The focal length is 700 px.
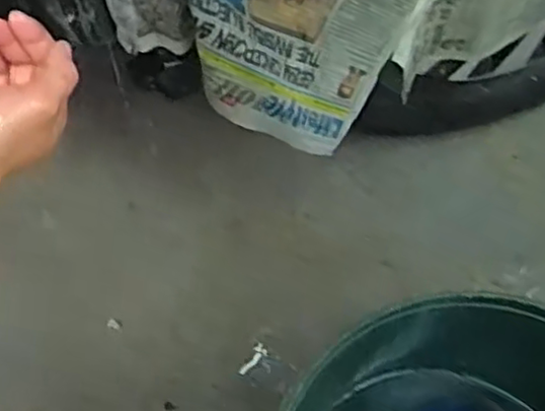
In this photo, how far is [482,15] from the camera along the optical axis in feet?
2.36

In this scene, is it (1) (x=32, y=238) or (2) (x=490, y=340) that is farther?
(1) (x=32, y=238)

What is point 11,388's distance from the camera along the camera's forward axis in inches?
31.20

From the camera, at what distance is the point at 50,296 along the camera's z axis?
837 millimetres

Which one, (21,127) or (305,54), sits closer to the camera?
(21,127)

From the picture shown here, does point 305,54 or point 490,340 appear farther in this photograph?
point 490,340

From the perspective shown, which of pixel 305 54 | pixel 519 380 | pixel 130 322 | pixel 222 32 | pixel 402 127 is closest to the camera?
pixel 222 32

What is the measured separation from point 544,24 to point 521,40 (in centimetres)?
3.3

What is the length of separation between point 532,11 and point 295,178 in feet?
1.03

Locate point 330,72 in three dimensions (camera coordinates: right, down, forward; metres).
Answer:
(0.053, -0.122, 0.662)

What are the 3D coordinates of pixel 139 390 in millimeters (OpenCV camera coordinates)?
(-152, 210, 782)

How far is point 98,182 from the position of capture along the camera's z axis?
0.89 meters

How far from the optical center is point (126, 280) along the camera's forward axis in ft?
2.79

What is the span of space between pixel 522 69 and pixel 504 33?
0.428 ft

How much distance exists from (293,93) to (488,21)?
0.774ft

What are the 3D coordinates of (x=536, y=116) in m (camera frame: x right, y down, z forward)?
(0.479, -0.161, 1.324)

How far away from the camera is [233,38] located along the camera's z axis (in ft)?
1.80

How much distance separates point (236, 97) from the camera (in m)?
0.60

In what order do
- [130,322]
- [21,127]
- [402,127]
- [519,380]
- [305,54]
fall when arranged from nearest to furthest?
[21,127]
[305,54]
[519,380]
[130,322]
[402,127]

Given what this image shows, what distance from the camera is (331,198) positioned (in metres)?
0.88

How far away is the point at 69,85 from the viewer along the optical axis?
0.44 m

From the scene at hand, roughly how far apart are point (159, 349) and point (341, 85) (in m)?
0.37

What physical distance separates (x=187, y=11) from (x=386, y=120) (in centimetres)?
41.0
